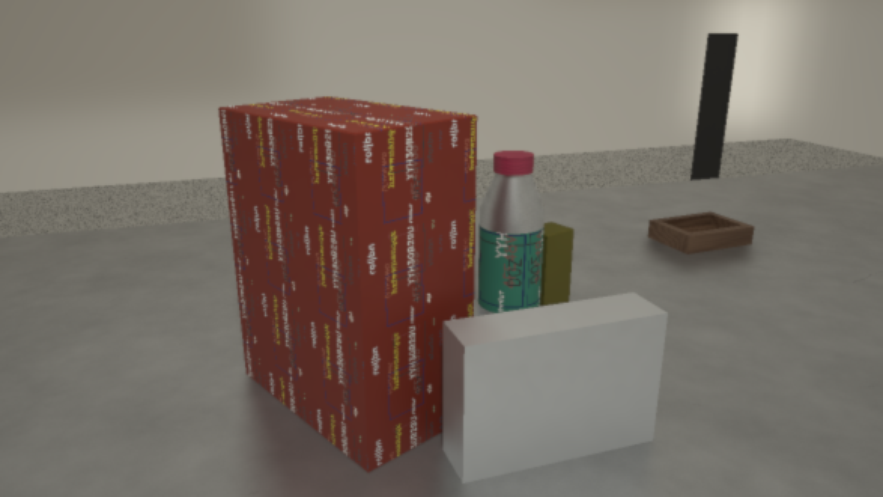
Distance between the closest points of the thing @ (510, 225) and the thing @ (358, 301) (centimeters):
9.6
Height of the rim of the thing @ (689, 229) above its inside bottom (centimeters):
1.2
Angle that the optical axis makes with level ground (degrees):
19
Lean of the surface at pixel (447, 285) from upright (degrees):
0
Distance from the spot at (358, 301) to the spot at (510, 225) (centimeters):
19.2
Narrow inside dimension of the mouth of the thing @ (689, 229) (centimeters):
4.4
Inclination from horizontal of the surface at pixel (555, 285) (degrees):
90
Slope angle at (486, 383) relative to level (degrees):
90
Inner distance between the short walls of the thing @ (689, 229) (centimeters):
6.7
